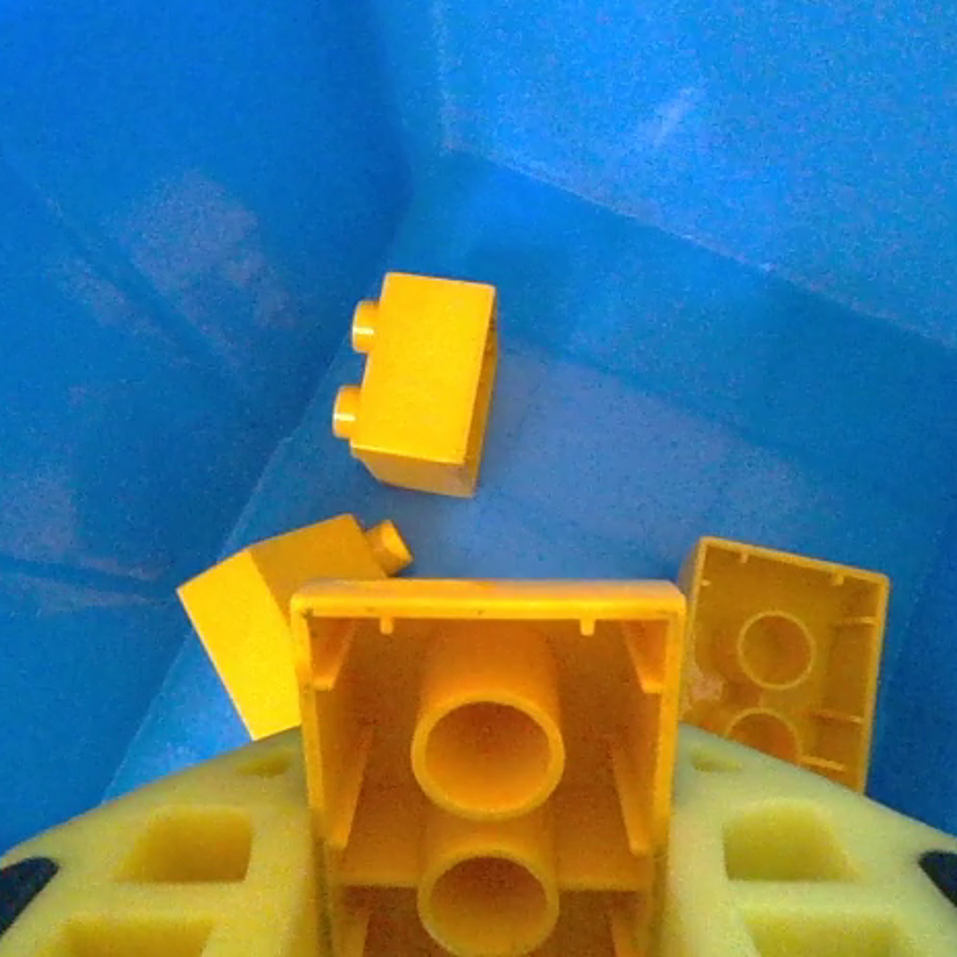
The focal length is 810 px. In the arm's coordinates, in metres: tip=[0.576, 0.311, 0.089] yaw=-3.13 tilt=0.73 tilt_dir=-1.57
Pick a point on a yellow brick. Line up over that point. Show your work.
Yellow brick: pixel (483, 733)
Going straight down, the gripper lands at: (484, 770)
Error right in the image ~ 0.000 m
Error up in the image ~ 0.005 m
Image right, in the arm's axes = (cos(yaw), sin(yaw)) = (cos(-3.13), sin(-3.13)) = (-1.000, -0.012)
Image up, in the arm's axes = (-sin(yaw), cos(yaw)) = (0.012, -1.000)
Move = error right * image right + error up * image up = 0.000 * (-1.000, -0.012) + 0.005 * (0.012, -1.000) = (0.000, -0.005) m
New position = tip + move = (0.576, 0.311) + (0.000, -0.005) = (0.576, 0.306) m
Distance to move = sqrt(0.000**2 + (-0.005)**2) = 0.005 m
Lined up before moving (within 0.02 m)? 0.005 < 0.02, so yes
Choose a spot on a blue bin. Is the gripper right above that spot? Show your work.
Blue bin: pixel (747, 133)
Going straight down, the gripper lands at: (484, 770)
Error right in the image ~ 0.046 m
Error up in the image ~ 0.098 m
Image right, in the arm's axes = (cos(yaw), sin(yaw)) = (cos(-3.13), sin(-3.13)) = (-1.000, -0.012)
Image up, in the arm's axes = (-sin(yaw), cos(yaw)) = (0.012, -1.000)
Move = error right * image right + error up * image up = 0.046 * (-1.000, -0.012) + 0.098 * (0.012, -1.000) = (-0.045, -0.099) m
New position = tip + move = (0.576, 0.311) + (-0.045, -0.099) = (0.531, 0.212) m
Distance to move = sqrt((-0.045)**2 + (-0.099)**2) = 0.109 m
Lined up (within 0.02 m)? 0.109 >= 0.02, so no
